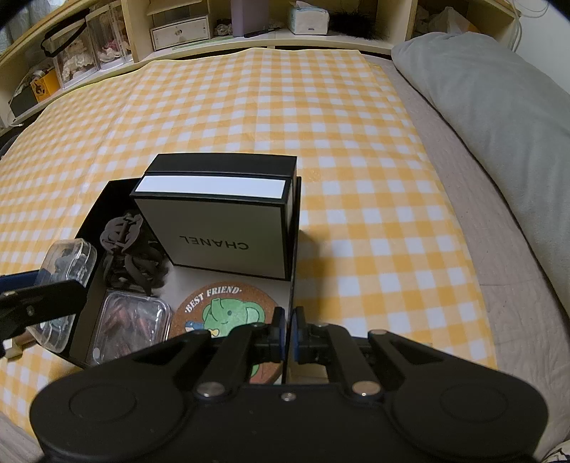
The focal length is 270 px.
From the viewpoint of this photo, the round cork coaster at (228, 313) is 201 millimetres away.
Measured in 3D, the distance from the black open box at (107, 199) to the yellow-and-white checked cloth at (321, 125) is 286 millimetres.
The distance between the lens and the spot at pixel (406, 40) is 460 millimetres.
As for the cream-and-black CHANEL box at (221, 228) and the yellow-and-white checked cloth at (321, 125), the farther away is the yellow-and-white checked cloth.
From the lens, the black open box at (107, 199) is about 211 millimetres away.
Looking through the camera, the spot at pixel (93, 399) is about 40 millimetres away.
